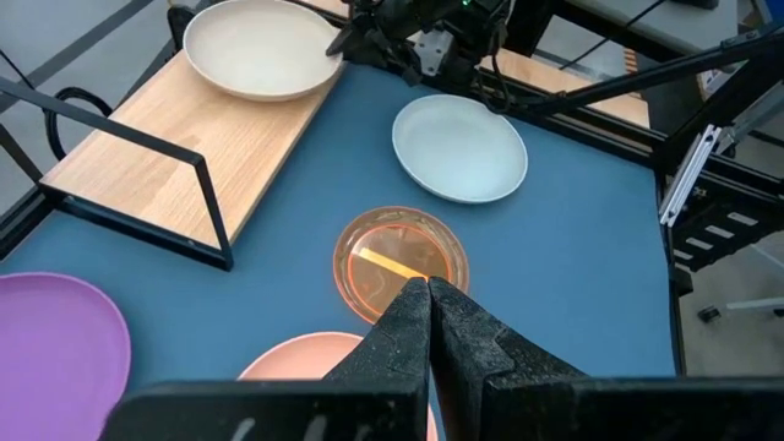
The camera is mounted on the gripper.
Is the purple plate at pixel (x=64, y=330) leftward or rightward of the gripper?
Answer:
left
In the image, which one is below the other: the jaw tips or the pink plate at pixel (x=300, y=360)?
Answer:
the pink plate at pixel (x=300, y=360)
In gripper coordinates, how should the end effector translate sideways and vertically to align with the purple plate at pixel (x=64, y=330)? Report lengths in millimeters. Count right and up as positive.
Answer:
-313, -157
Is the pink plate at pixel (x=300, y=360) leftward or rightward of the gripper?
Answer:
left
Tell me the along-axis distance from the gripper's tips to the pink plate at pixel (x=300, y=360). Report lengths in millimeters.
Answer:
221
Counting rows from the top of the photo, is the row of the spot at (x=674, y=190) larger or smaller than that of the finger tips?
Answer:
smaller
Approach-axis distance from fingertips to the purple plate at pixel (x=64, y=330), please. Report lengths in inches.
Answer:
8
